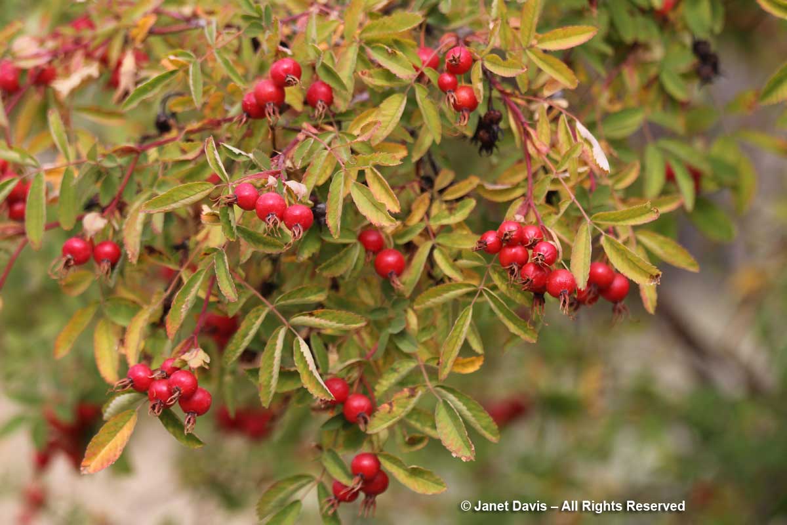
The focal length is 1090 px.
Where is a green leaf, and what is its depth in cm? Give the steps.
Position in the image: (271, 365)
Endpoints: (263, 406), (279, 327)
Span in the image = sqrt((279 - 263)^2 + (406 - 327)^2) = 81 px
True span: about 2.7 cm
Distance from the camera = focal length * true span / span in the image = 1090 * 2.7 / 81 = 36.3 cm
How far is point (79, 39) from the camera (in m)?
0.482
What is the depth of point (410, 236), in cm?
38.8
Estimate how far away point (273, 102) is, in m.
0.374
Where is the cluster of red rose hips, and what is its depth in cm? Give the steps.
Position in the image: (542, 271)
Endpoints: (481, 236), (624, 307)
Span in the image = sqrt((624 - 481)^2 + (307 - 236)^2) = 160 px
True span: about 5.2 cm
Distance from the camera = focal length * true span / span in the image = 1090 * 5.2 / 160 = 35.4 cm
